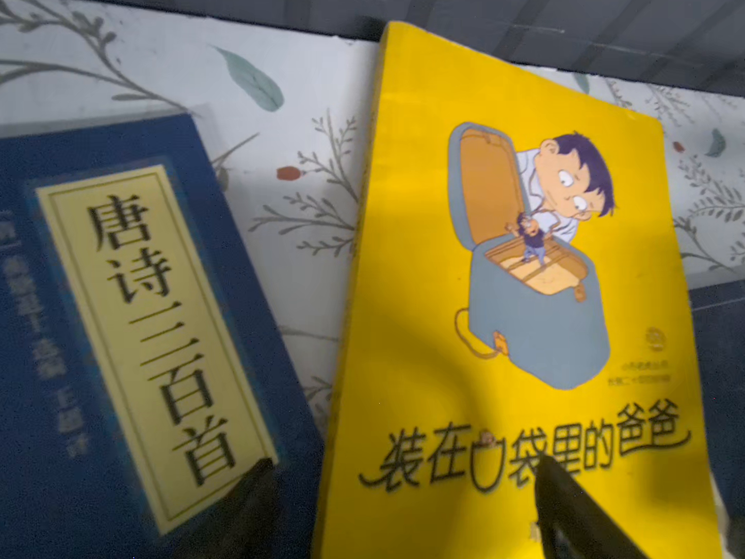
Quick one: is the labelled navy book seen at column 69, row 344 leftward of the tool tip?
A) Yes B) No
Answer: A
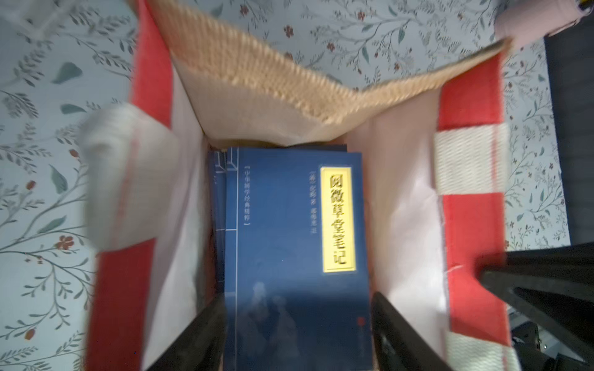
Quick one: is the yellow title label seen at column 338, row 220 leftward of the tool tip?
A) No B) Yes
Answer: A
